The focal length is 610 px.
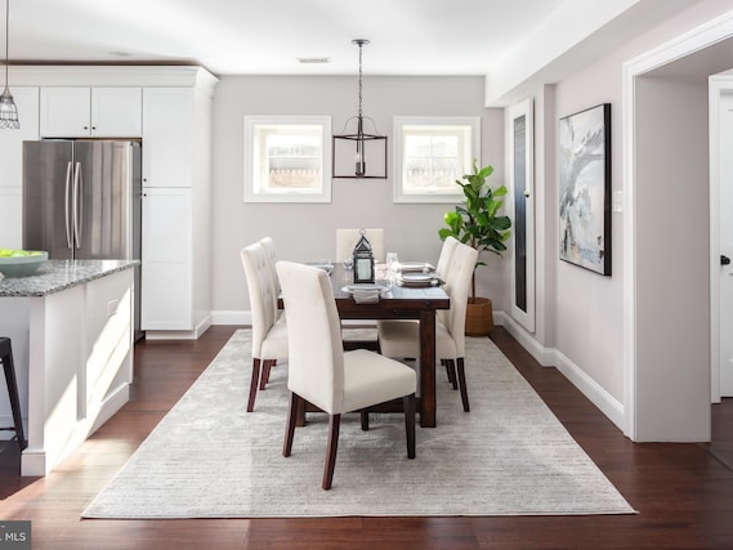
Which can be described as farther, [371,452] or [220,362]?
[220,362]

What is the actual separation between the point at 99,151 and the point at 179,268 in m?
1.26

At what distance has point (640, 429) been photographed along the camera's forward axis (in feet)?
10.9

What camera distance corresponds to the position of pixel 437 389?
13.9ft

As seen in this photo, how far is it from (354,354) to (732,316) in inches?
105

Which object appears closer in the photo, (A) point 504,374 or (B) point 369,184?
(A) point 504,374

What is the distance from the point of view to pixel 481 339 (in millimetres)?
5832

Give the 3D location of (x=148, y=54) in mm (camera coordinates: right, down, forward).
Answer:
(-1920, -1943, 5322)

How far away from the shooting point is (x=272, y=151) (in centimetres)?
649

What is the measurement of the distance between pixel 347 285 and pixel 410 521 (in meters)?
1.69

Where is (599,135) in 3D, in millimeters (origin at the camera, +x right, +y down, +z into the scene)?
(1435, -857, 3772)

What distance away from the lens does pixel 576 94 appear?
437 centimetres

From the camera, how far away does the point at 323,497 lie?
8.61 feet

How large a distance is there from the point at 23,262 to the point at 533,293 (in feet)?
12.6

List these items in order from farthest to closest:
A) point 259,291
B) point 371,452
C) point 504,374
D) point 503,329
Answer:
point 503,329 > point 504,374 > point 259,291 > point 371,452

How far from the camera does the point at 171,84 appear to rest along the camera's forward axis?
5613mm

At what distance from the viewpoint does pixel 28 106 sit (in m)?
5.63

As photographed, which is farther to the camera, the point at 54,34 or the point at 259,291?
the point at 54,34

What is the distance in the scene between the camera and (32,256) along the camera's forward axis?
3.19 metres

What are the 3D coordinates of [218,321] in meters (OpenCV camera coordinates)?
(-1.59, 0.50, 6.49)

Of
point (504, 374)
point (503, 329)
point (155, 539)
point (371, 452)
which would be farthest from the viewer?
point (503, 329)

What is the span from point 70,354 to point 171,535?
1.25 meters

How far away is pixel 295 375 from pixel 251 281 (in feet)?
2.89
